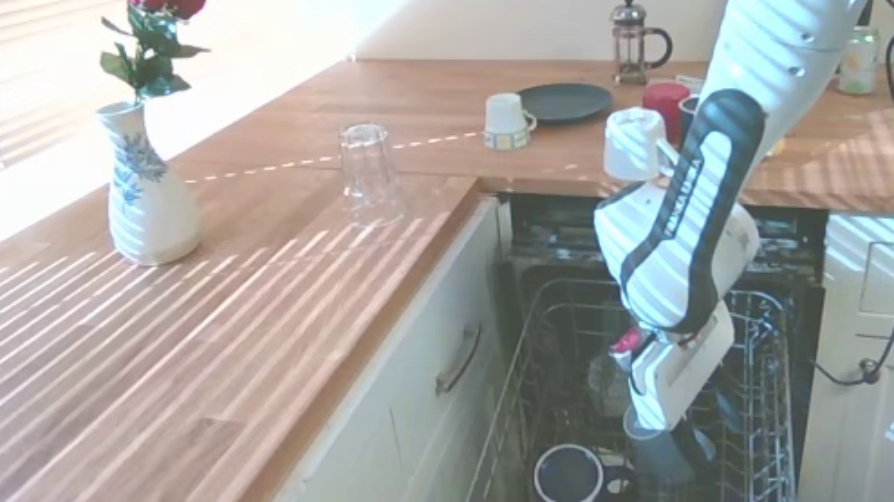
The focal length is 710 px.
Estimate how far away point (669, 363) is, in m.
0.80
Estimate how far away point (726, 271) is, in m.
0.70
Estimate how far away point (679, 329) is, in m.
0.69
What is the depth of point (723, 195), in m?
0.63
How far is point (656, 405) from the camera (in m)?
0.78
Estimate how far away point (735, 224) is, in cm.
74.5
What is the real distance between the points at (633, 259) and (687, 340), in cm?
18.3
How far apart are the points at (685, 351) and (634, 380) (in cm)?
9.0
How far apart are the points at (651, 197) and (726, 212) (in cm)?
16.0
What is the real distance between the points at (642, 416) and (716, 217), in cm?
28.3
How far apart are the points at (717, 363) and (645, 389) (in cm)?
13.9
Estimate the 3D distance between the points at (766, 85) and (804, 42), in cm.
4.7
